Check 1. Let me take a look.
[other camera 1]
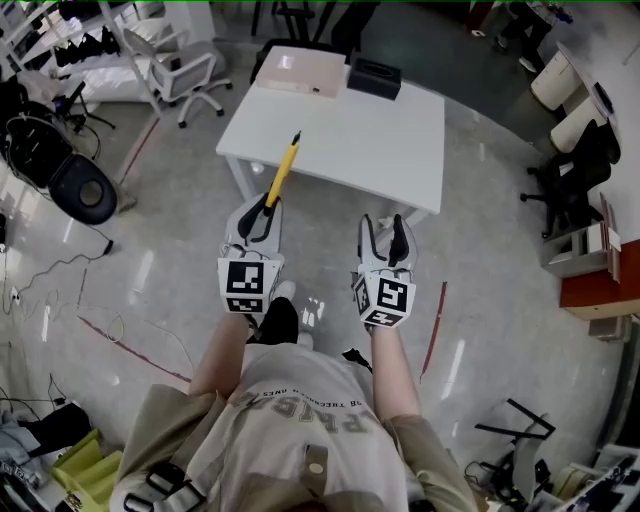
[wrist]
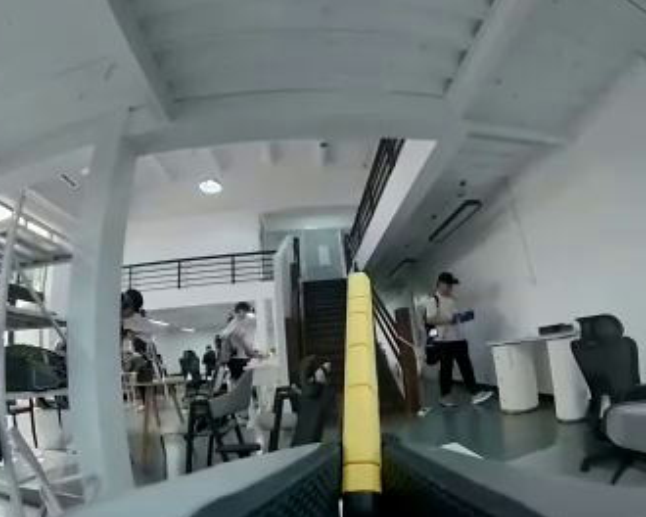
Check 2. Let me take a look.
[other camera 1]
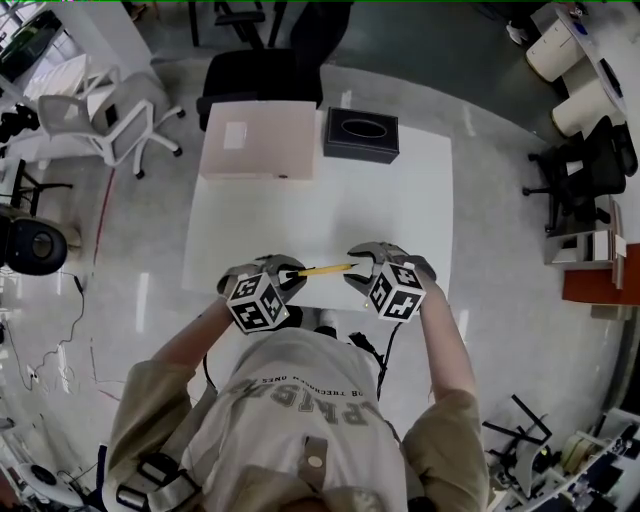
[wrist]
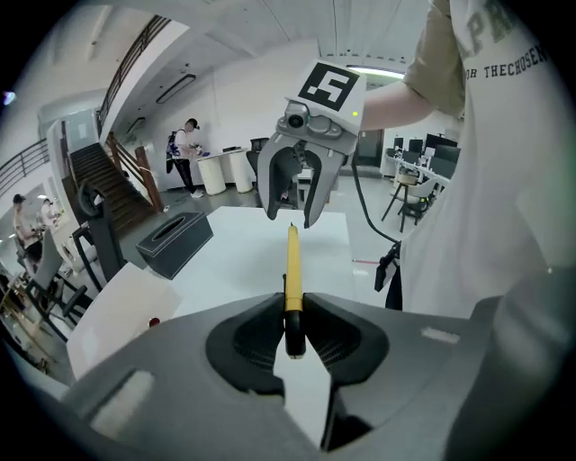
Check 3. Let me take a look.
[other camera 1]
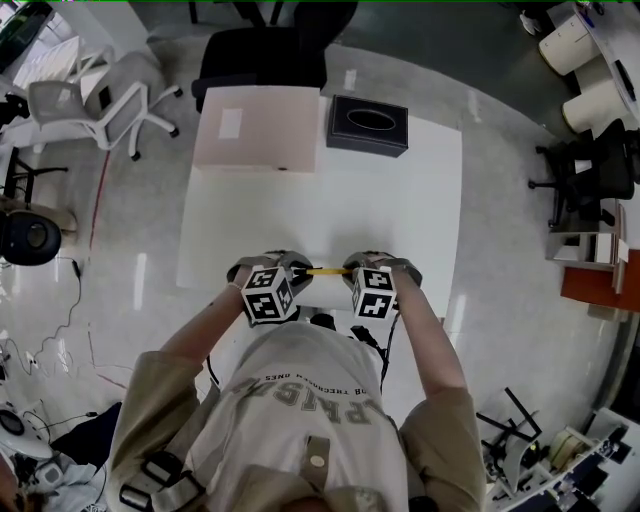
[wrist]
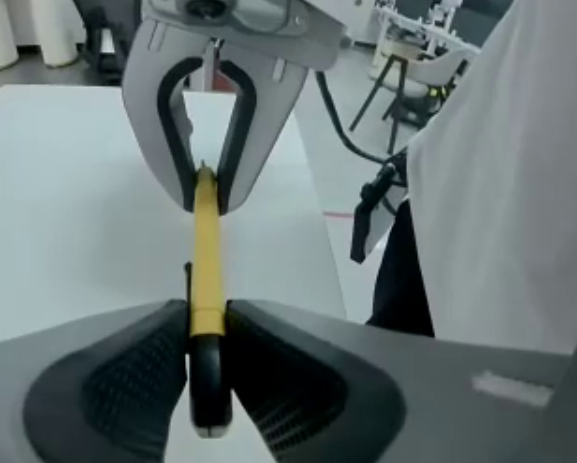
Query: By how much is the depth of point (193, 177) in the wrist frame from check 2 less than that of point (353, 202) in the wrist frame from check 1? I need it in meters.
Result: 4.5 m
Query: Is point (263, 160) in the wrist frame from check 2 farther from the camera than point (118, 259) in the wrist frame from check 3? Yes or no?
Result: No
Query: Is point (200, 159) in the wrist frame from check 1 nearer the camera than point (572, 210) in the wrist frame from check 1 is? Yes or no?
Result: No
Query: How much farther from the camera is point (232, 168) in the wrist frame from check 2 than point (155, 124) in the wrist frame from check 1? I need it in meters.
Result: 0.3 m
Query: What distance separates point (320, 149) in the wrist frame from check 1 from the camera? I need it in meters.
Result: 7.1 m
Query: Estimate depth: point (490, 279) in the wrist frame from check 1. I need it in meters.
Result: 3.5 m
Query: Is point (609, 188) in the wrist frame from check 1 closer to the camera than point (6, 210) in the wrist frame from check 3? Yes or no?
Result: No
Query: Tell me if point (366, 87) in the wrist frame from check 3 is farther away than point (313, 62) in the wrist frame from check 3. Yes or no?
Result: Yes
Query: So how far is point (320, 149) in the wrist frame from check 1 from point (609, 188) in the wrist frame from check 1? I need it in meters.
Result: 6.2 m
